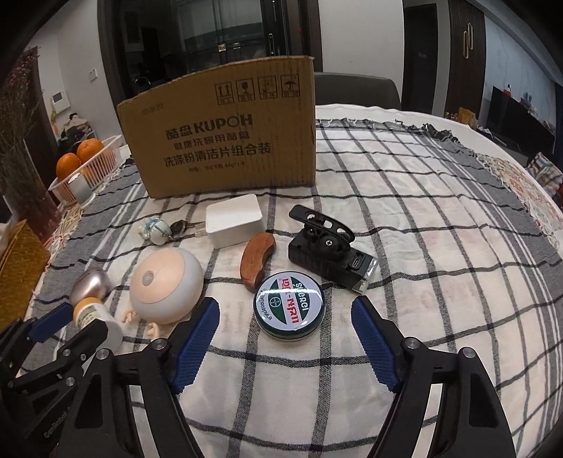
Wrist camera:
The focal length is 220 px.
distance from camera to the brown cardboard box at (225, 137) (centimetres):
20.6
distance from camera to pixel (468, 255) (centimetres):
16.7
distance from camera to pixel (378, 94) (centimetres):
58.2
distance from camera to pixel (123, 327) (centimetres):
14.6
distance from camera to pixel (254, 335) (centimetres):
14.4
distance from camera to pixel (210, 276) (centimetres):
18.1
